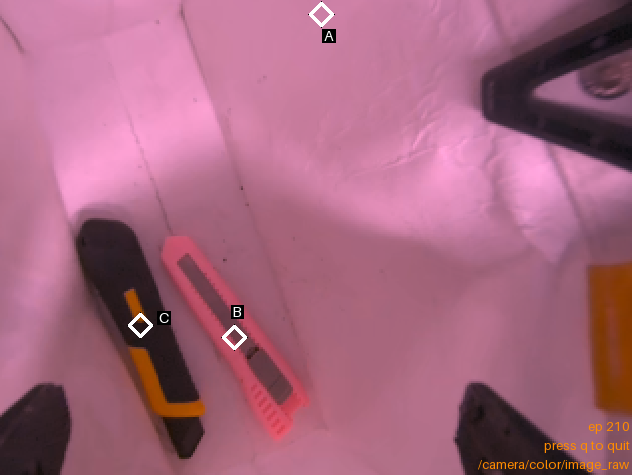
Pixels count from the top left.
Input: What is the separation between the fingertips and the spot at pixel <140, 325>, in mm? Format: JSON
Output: {"value_mm": 188}
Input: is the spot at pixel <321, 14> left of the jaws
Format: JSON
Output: {"value": false}
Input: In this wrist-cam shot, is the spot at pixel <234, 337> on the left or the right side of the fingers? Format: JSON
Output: {"value": "left"}
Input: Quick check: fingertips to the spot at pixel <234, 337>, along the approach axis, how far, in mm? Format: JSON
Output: {"value_mm": 145}
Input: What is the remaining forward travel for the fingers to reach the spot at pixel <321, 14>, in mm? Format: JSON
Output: {"value_mm": 141}
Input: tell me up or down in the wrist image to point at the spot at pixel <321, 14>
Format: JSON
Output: {"value": "up"}
